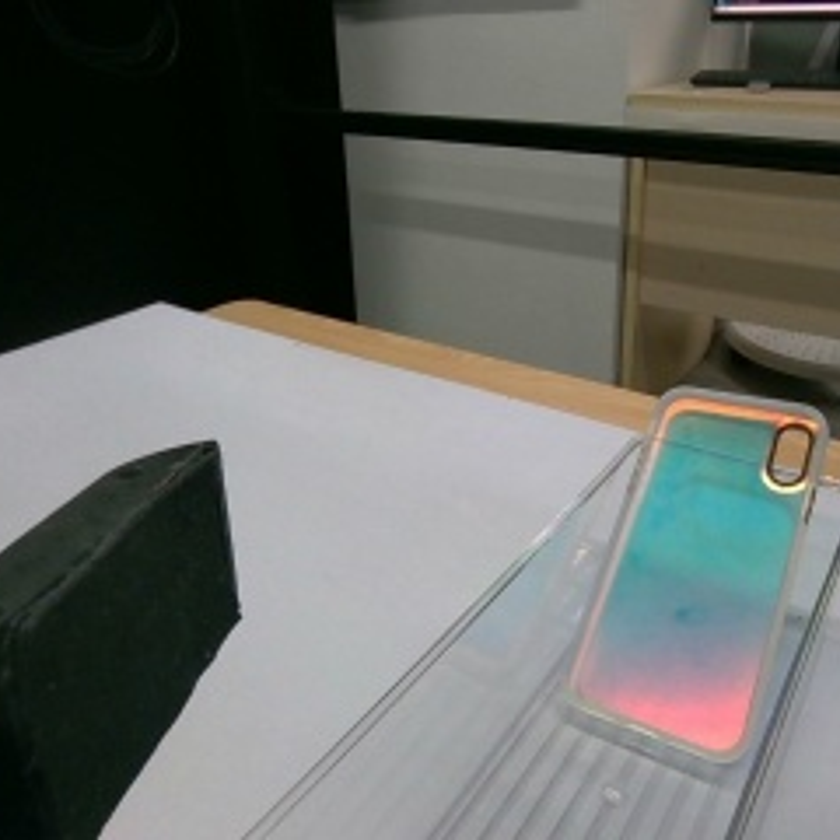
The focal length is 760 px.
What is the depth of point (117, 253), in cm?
148.3
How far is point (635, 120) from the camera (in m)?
1.431
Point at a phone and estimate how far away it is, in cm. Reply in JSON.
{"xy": [719, 460], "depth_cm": 32.3}
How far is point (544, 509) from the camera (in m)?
0.423
